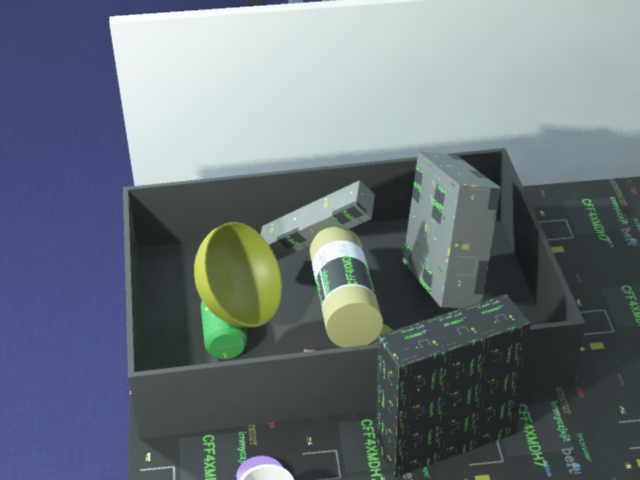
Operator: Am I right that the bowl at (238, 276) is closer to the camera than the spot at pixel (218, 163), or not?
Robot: Yes
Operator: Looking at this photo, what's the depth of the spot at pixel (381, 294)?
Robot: 1.77 metres
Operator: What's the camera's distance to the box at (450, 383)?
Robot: 1.44 metres
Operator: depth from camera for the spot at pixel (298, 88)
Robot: 2.07 metres
